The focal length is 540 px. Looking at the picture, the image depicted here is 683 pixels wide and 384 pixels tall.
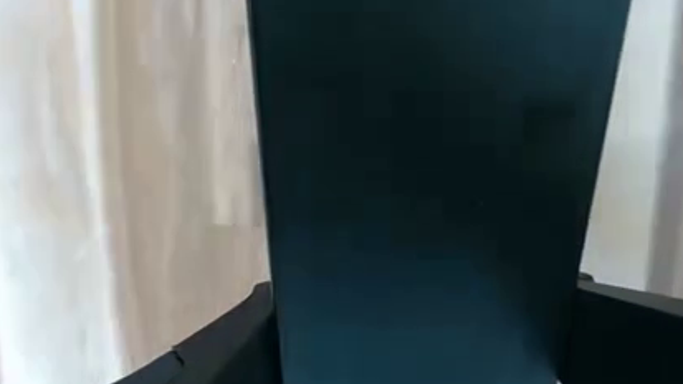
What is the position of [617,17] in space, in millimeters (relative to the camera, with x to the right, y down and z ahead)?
(34, -21, 64)

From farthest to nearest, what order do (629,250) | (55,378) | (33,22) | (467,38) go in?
1. (55,378)
2. (33,22)
3. (629,250)
4. (467,38)

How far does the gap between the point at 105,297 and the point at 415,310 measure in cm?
14.2

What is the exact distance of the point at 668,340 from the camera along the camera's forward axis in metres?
0.07

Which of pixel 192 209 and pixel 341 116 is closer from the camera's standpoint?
pixel 341 116

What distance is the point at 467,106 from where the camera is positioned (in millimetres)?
69

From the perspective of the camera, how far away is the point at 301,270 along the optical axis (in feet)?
0.26

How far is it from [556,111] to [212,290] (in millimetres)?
139

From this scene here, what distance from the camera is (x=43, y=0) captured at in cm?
17.4

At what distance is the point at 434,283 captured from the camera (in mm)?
80

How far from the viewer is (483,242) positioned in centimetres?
7.8

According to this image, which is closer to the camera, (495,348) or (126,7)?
(495,348)

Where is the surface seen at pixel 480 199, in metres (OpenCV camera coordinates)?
(0.020, 0.001, 0.075)

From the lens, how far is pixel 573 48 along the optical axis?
66 millimetres

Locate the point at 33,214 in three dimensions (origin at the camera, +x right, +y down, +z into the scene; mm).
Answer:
(-105, 8, 187)

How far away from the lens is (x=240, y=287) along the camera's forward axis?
0.585ft

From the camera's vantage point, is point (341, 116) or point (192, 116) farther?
point (192, 116)

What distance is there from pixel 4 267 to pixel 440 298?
0.17 m

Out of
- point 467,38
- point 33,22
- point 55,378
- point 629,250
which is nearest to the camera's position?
point 467,38

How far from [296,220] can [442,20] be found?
33mm

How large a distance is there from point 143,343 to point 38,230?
0.05m

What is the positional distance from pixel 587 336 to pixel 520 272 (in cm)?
1.8

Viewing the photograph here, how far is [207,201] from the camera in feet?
0.57
